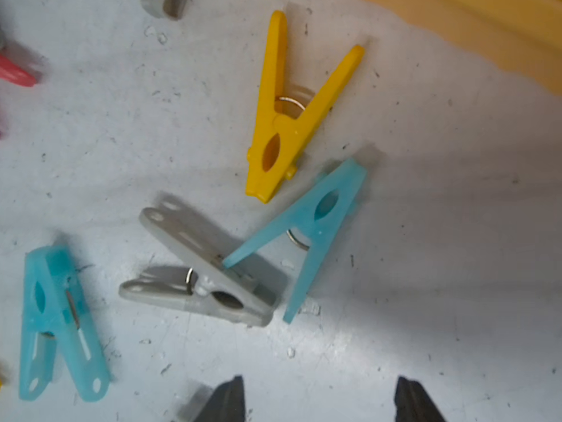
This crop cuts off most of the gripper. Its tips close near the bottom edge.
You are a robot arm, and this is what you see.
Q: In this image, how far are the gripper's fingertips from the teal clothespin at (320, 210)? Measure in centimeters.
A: 5.3 cm
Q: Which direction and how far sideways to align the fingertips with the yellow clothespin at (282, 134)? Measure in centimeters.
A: left 1.4 cm
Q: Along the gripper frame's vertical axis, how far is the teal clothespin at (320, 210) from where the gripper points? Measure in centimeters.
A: up 2.4 cm
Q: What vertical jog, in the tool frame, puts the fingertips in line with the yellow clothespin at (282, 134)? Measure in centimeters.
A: up 4.6 cm
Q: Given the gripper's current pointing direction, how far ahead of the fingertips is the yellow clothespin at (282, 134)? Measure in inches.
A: 2.1 in
